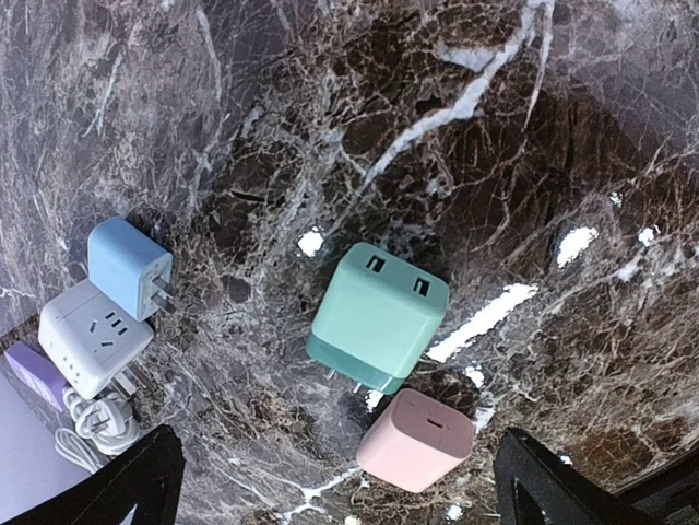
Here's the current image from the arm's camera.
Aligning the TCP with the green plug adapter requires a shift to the right.
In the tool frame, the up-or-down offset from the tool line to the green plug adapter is 1.7 centimeters up.
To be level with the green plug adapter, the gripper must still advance 4.3 centimeters.
